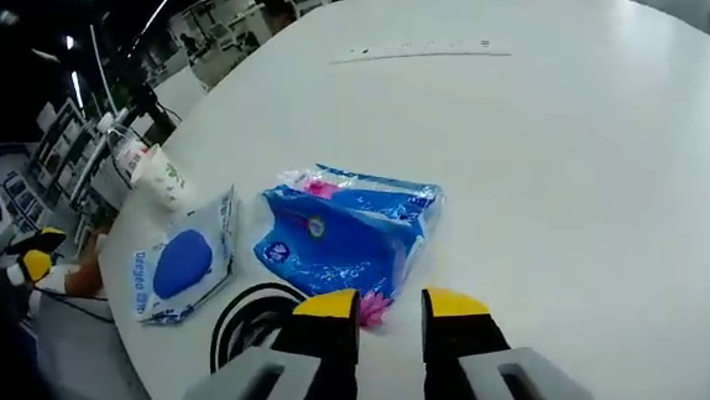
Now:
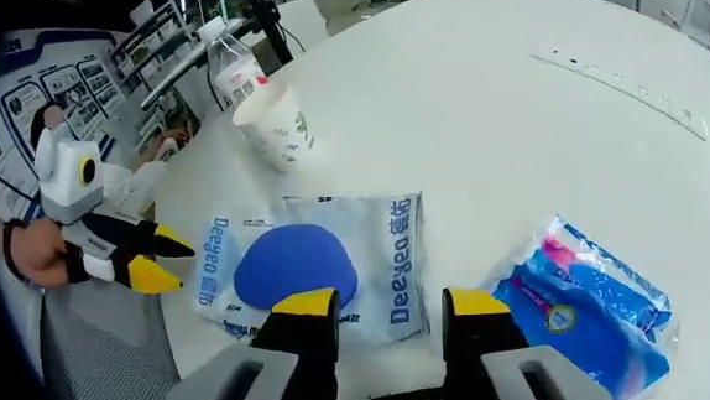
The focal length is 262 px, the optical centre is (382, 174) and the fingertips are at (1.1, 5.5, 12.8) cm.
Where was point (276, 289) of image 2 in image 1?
[176, 280]
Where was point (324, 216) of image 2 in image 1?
[191, 222]
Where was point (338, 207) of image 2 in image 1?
[197, 214]
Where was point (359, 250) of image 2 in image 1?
[209, 233]
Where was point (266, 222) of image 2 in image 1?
[164, 243]
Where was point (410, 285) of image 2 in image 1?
[230, 238]
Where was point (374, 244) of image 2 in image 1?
[215, 226]
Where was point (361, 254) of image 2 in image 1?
[211, 234]
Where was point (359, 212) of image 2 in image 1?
[207, 211]
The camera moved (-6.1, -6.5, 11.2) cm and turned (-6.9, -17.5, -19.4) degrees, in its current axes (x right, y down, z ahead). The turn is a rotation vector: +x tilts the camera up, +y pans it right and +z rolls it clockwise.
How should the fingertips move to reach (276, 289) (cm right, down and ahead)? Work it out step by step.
Same point in image 1: (176, 280)
Lens distortion: significant, but it mostly cancels in the depth
With the camera's turn undone = (176, 280) rotated by (6.9, 17.5, 19.4) degrees = (272, 183)
Disparity in y = 183 − 289 = -106 px
Pixels from centre = 183 − 174 = 9 px
Depth = (focal length × move down − pixels from centre × move ahead) ÷ disparity = (262 × (-6.5) − 9 × 11.2) ÷ (-106) = (-1703 − 100.8) ÷ (-106) = -1803.8 ÷ (-106) = 17.0 cm
Right of the camera ≈ -7.9 cm
Down from the camera ≈ 8.6 cm
From the fingertips = (right, down, depth) − fingertips = (-7.9, 8.6, 17.0) − (1.1, 5.5, 12.8) = (-9.0, 3.1, 4.2) cm
Between the fingers? no
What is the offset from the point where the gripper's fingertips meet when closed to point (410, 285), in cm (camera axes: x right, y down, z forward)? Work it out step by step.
Same point in image 1: (230, 238)
Lens distortion: significant, but it mostly cancels in the depth
With the camera's turn undone = (230, 238) rotated by (6.9, 17.5, 19.4) degrees = (318, 166)
Disparity in y = 166 − 285 = -119 px
Pixels from centre = 166 − 174 = -8 px
Depth = (focal length × move down − pixels from centre × move ahead) ÷ disparity = (262 × (-6.5) − (-8) × 11.2) ÷ (-119) = (-1703 − (-89.6)) ÷ (-119) = -1613.4 ÷ (-119) = 13.6 cm
Right of the camera ≈ 1.5 cm
Down from the camera ≈ 6.1 cm
From the fingertips = (right, down, depth) − fingertips = (1.5, 6.1, 13.6) − (1.1, 5.5, 12.8) = (0.4, 0.6, 0.8) cm
Between the fingers? maybe
